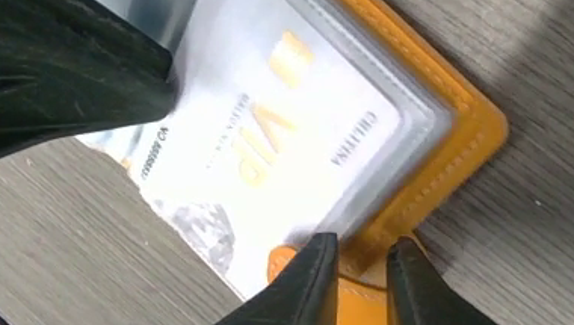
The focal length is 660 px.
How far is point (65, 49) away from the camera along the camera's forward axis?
0.444ft

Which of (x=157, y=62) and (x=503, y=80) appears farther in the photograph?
(x=157, y=62)

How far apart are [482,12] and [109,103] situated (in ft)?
0.288

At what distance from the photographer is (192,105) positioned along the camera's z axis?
16.8 centimetres

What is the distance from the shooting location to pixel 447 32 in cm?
12.9

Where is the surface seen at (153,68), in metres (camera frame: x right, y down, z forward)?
(-0.031, -0.022, 0.161)

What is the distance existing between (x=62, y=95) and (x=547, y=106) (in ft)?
0.341

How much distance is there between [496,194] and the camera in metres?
0.139

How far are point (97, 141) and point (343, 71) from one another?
0.091 meters

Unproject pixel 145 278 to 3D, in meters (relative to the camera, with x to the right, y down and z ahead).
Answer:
(-0.049, 0.042, 0.241)

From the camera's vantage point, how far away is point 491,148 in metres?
0.132

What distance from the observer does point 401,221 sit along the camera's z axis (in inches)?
5.96

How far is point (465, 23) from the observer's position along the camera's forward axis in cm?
12.6

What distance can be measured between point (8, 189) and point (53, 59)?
0.151 metres

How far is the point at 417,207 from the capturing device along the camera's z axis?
14.8 cm

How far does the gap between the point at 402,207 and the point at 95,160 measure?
117mm

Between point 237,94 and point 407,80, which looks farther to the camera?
point 237,94

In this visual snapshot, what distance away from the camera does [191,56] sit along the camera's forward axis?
0.527ft

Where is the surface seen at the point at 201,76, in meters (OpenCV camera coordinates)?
(-0.020, -0.021, 0.161)

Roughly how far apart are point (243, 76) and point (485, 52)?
0.056 meters

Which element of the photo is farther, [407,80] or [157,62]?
[157,62]
